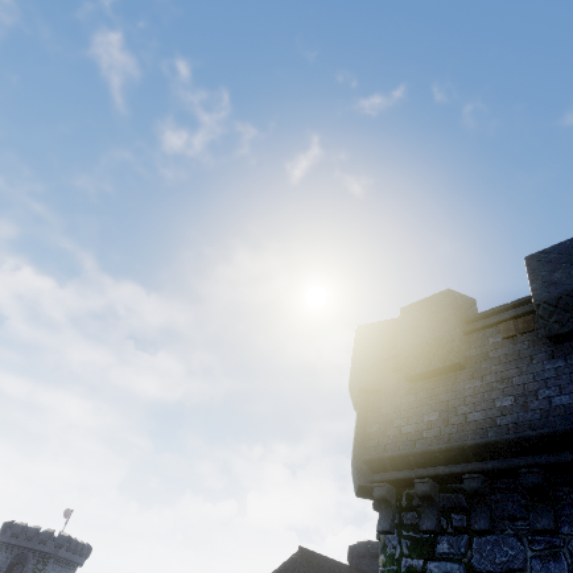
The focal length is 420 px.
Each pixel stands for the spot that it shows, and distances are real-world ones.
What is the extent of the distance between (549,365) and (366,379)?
4.00 m

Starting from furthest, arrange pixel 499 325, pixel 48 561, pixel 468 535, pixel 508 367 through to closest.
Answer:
1. pixel 48 561
2. pixel 499 325
3. pixel 508 367
4. pixel 468 535

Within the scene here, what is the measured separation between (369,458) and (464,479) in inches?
82.8

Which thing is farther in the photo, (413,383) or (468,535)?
(413,383)

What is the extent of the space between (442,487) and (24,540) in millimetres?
86891

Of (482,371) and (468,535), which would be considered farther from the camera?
(482,371)

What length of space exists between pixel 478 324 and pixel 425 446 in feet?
8.96

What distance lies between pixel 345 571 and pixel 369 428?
49.8m

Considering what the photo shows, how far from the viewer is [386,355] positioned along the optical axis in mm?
10245

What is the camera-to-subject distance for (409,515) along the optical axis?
8.14 m

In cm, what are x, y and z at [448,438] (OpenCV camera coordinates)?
(304, 287, 787)

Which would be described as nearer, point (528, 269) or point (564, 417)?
point (564, 417)

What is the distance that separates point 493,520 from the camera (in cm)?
695

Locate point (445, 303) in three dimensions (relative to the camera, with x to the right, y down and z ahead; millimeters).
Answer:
(3487, 374, 9116)

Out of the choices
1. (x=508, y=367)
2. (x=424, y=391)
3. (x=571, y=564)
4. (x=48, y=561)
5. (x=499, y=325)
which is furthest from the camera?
(x=48, y=561)

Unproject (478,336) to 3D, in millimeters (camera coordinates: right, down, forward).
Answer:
(3986, 1037, 8626)

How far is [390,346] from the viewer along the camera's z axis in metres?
10.5

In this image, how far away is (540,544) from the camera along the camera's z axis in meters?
6.29

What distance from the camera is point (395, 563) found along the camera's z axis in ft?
25.7

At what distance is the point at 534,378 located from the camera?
726cm

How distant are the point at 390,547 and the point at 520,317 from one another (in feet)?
16.7

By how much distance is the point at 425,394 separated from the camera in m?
8.83

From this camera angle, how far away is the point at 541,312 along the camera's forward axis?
24.1 ft
